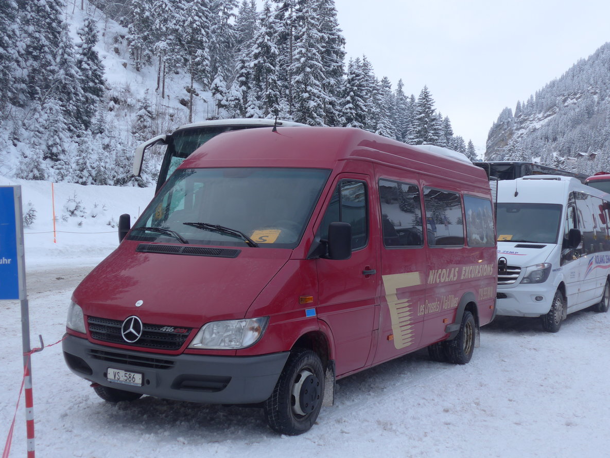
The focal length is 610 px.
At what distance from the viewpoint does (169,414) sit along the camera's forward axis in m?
5.24

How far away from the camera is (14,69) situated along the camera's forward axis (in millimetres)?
42693

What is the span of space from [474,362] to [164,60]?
58.6 m

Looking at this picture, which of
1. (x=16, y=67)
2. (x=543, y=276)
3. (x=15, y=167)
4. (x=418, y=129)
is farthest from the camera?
(x=418, y=129)

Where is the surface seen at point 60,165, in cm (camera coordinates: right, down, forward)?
(-1377, -357, 3431)

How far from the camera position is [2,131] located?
38.7 m

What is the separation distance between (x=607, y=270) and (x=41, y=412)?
12.5 m

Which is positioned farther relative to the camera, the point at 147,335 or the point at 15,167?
the point at 15,167

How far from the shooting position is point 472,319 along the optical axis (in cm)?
847

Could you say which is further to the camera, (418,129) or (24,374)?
(418,129)

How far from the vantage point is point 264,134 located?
6056mm

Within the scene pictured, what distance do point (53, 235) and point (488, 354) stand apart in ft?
60.2

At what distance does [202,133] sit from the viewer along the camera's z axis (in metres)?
11.5

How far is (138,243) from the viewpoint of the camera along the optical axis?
545 centimetres

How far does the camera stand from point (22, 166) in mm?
31826

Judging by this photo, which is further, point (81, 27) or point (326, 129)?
point (81, 27)

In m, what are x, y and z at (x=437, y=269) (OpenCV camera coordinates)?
(1.59, 0.48, 7.30)

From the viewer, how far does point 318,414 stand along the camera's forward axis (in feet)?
17.6

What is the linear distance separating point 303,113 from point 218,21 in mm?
46074

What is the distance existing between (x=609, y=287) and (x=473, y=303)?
7.19 meters

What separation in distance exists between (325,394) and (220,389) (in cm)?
117

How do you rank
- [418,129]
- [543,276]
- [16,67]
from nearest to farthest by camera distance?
[543,276], [16,67], [418,129]

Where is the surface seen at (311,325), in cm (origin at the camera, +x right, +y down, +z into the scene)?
(5, 77, 487)
